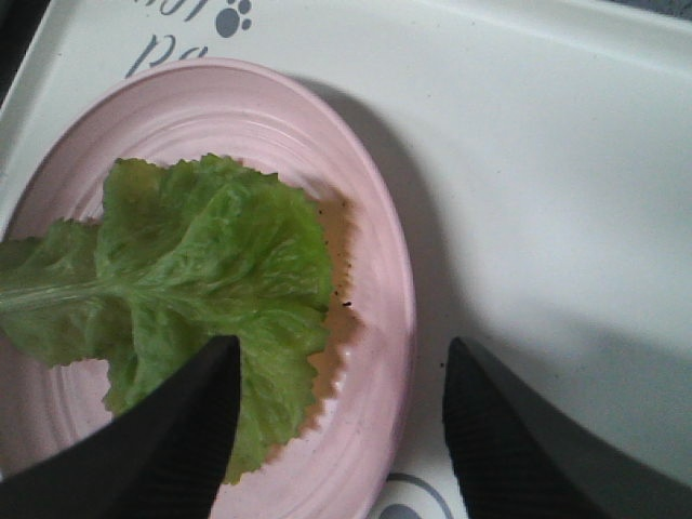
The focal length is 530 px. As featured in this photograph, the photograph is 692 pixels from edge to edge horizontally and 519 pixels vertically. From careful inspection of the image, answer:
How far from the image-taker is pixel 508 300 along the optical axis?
0.168 m

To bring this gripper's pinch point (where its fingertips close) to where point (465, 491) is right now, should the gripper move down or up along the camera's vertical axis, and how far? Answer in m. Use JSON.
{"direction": "down", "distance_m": 0.019}

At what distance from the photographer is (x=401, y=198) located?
18.6cm

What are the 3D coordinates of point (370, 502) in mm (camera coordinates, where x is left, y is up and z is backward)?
(-8, -77, -159)

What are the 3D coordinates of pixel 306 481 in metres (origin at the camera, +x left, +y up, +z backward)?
(0.012, -0.081, -0.179)

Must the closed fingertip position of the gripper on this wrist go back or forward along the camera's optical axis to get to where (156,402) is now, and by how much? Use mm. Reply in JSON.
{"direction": "back", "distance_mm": 34}

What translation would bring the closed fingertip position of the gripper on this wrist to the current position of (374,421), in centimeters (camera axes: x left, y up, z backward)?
(-1.0, -2.7, -4.9)

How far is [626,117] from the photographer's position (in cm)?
16.3

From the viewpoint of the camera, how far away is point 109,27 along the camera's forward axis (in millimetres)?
269

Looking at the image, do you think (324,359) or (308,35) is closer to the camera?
(324,359)

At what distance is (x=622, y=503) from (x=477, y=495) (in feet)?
0.135

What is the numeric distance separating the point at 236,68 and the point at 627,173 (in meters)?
0.138

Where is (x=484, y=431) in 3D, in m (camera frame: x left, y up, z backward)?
(-0.025, -0.033, -0.093)

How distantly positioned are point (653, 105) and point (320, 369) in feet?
0.434

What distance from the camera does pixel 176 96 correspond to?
0.218m

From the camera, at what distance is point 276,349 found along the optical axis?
172 mm

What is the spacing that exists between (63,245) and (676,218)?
0.217 metres

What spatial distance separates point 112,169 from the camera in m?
0.219

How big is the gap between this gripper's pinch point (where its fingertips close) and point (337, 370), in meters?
0.062

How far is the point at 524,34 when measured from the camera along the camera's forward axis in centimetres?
18.1

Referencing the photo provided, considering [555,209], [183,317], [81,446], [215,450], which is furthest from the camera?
[183,317]

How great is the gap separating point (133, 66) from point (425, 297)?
0.594ft

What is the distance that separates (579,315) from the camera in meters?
0.159

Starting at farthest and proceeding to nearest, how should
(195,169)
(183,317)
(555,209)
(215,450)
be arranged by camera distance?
1. (195,169)
2. (183,317)
3. (555,209)
4. (215,450)

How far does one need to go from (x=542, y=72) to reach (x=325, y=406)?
132 millimetres

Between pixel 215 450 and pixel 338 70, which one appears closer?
pixel 215 450

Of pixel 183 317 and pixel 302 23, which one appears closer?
pixel 183 317
